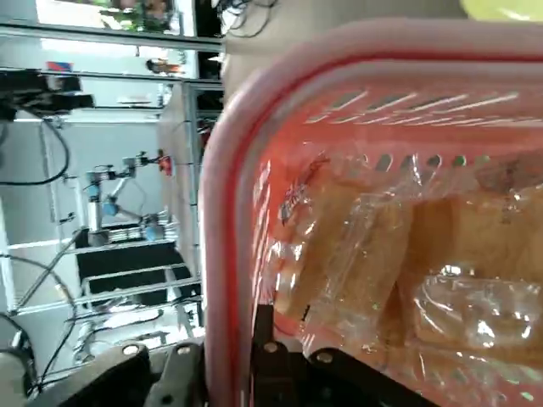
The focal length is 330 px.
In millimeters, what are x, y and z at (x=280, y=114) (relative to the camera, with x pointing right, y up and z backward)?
(2, 23, -84)

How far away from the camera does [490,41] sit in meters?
0.074

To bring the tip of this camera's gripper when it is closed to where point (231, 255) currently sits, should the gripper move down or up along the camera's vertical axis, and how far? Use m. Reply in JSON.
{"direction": "up", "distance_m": 0.040}

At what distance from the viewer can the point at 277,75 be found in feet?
0.264

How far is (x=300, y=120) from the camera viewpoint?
0.210 meters

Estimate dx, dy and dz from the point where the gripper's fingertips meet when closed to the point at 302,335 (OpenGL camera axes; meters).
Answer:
(0.030, -0.040, -0.081)

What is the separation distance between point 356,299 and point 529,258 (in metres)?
0.129

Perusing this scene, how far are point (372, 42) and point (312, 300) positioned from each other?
19.9cm

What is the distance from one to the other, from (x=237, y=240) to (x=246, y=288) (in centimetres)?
1.6

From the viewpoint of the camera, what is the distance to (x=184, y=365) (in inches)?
3.83

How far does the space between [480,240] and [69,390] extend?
0.870 feet

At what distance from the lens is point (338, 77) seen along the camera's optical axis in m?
0.081

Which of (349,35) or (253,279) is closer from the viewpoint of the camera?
(349,35)

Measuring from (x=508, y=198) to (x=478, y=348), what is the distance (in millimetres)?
108

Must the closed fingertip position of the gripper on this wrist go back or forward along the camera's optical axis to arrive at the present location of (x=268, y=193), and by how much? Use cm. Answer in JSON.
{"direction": "forward", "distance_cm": 7.3}

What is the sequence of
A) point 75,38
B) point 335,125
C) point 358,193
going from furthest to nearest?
1. point 75,38
2. point 358,193
3. point 335,125

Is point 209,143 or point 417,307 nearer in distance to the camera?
point 209,143

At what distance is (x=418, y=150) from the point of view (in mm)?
229

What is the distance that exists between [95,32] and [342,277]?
1.158 meters

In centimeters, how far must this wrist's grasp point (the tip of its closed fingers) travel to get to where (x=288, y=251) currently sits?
9.2

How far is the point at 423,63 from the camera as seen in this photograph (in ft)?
0.261

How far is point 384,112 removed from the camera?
0.505 ft

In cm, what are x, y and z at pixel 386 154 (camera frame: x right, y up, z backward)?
(8.1, 3.6, -23.2)

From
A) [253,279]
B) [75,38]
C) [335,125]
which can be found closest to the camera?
[253,279]

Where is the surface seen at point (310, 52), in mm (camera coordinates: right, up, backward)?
(9, 37, -79)

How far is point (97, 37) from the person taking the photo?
1038 mm

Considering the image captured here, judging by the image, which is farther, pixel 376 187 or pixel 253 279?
pixel 376 187
